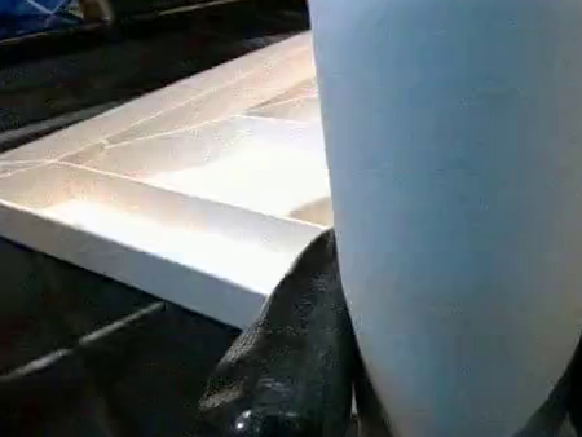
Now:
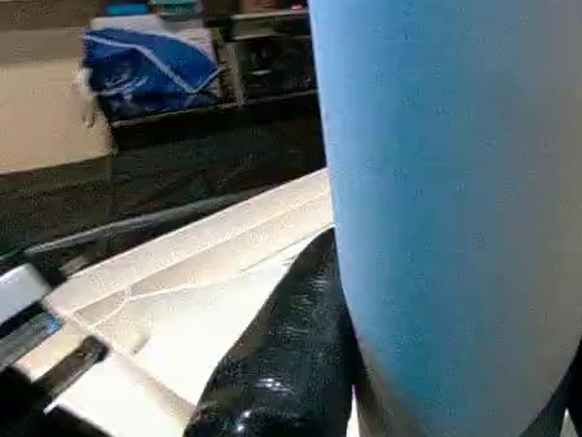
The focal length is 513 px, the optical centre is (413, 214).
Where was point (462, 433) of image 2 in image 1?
moved
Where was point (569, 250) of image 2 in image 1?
on the gripper
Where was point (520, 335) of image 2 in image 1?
on the gripper
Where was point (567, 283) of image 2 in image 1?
on the gripper
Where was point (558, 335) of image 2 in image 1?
on the gripper
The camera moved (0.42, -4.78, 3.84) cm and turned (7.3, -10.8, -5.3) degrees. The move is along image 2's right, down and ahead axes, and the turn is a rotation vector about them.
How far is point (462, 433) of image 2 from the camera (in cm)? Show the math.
Same point in image 1: it moved, so can't triangulate
Depth by eye ≈ 8.1 cm
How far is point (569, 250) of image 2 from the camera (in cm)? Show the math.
Same point in image 1: it moves with the camera, so can't triangulate
Depth by eye ≈ 6.8 cm
